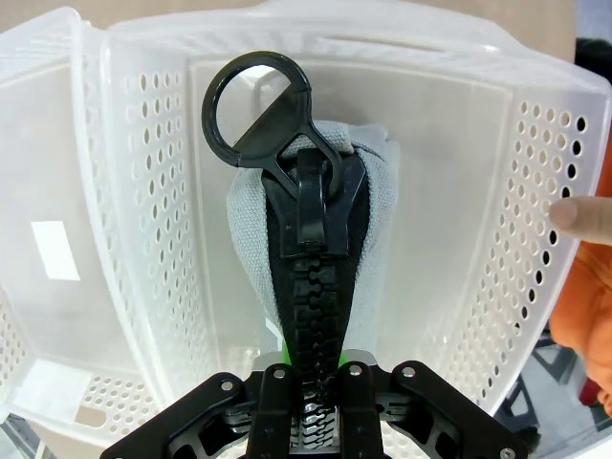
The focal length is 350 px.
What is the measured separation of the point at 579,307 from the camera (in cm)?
26.4

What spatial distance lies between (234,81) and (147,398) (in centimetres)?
25.6

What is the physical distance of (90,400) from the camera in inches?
9.50

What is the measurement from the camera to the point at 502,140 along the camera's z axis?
18.4 centimetres

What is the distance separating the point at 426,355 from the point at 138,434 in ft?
0.772

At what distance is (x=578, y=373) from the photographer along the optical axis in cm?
100.7

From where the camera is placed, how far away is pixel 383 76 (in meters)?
0.170

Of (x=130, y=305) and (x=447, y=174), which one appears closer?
(x=130, y=305)

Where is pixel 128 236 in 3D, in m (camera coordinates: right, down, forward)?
(-0.075, 0.001, 0.134)

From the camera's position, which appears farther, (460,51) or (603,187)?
(603,187)

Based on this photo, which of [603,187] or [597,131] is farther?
[603,187]

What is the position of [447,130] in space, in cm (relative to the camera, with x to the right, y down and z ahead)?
(8.0, -6.0, 18.3)

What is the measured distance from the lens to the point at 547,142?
0.148 m

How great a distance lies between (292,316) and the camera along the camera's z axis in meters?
0.106

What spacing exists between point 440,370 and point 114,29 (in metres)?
0.307

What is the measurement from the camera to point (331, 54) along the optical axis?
0.507 ft

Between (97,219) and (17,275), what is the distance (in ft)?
0.649

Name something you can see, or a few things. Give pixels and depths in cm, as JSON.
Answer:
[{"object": "pouch", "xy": [311, 240], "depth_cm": 9.9}]
